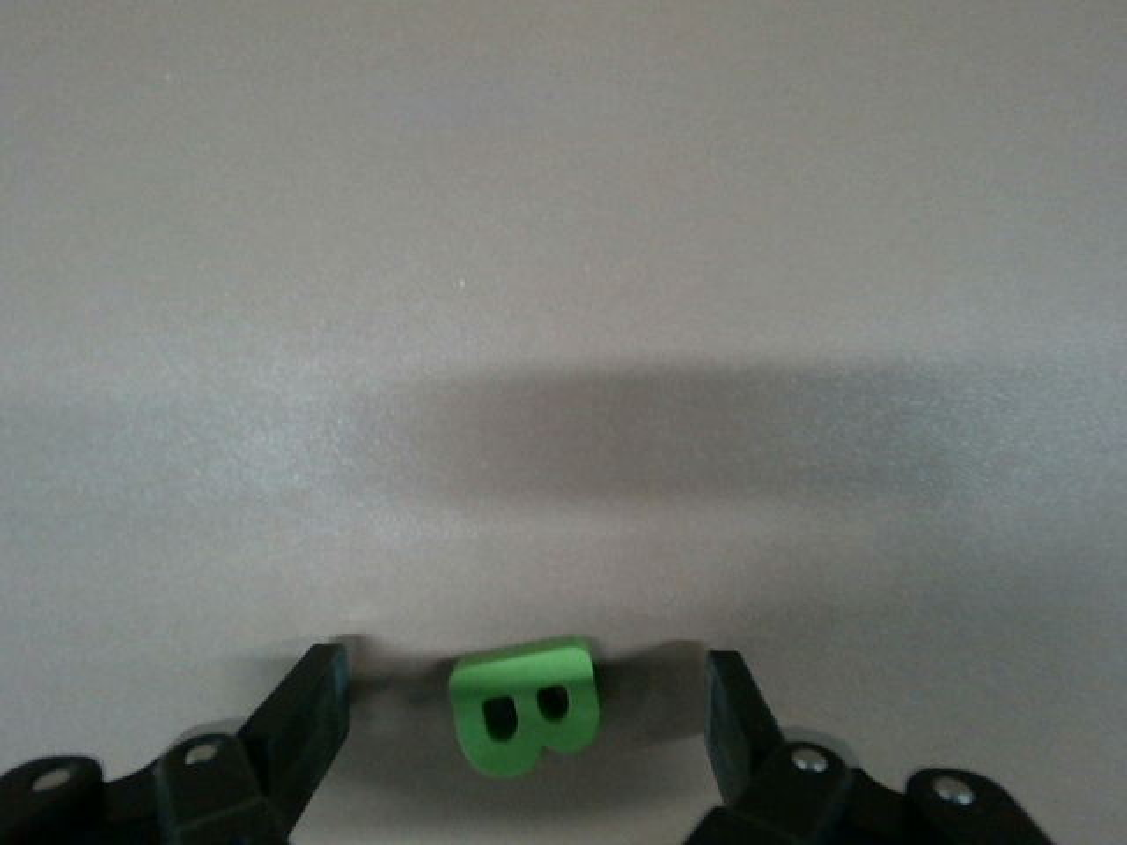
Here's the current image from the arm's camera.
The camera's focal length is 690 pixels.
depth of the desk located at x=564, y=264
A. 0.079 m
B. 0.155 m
B. 0.155 m
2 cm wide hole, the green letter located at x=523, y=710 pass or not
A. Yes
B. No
B. No
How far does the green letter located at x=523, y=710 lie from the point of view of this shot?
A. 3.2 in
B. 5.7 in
B. 5.7 in
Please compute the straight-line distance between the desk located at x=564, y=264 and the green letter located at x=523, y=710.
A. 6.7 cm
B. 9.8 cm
B. 9.8 cm
